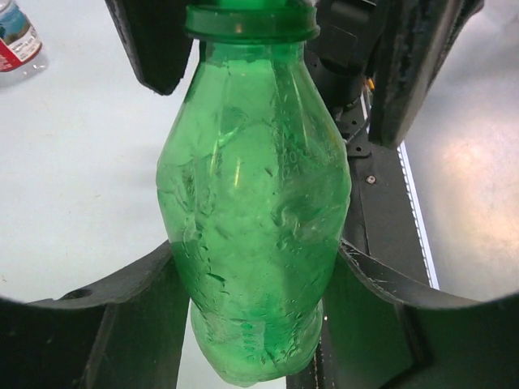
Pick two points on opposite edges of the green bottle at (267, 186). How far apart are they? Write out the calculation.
Actual span: about 5.8 cm
Edge pixels: (160, 204), (348, 173)
Span in pixels = sqrt((348 - 160)^2 + (204 - 173)^2) = 191 px
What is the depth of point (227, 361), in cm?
12.8
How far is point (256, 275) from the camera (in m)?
0.093
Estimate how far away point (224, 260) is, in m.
0.091
